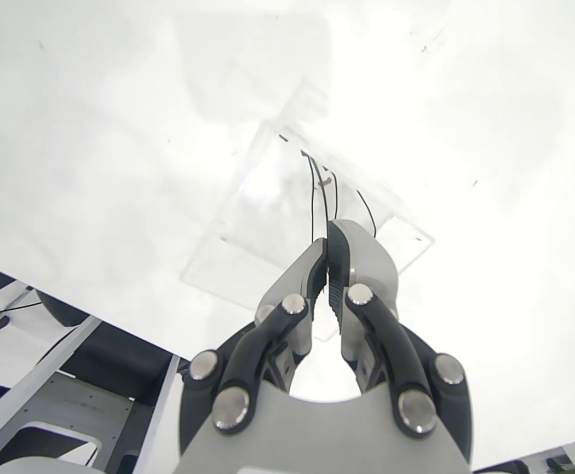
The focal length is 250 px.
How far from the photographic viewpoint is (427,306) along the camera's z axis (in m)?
0.18

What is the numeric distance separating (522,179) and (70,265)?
302 millimetres

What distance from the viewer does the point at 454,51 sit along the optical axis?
0.10 meters

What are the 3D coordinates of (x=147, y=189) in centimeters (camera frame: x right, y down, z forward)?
(-8.0, -2.8, 15.9)

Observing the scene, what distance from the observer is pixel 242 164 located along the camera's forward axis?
0.14 meters

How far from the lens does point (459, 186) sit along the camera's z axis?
132 millimetres

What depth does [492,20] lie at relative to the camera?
9.4cm

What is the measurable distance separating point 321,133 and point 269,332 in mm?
102

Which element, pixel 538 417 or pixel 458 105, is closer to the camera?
pixel 458 105

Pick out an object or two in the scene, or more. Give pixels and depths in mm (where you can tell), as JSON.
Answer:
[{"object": "white table", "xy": [92, 103], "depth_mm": 138}, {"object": "clear plate", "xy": [240, 223]}]

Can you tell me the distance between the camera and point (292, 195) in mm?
149

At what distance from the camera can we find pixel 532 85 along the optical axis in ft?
0.34

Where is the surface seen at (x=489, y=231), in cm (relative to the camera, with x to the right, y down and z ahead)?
(13.6, -0.4, 14.4)

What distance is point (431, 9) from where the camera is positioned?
3.78 inches

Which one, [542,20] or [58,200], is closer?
[542,20]

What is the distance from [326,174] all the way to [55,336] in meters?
1.71

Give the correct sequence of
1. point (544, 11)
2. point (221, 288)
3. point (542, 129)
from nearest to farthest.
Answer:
point (544, 11), point (542, 129), point (221, 288)

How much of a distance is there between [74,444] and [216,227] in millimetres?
691
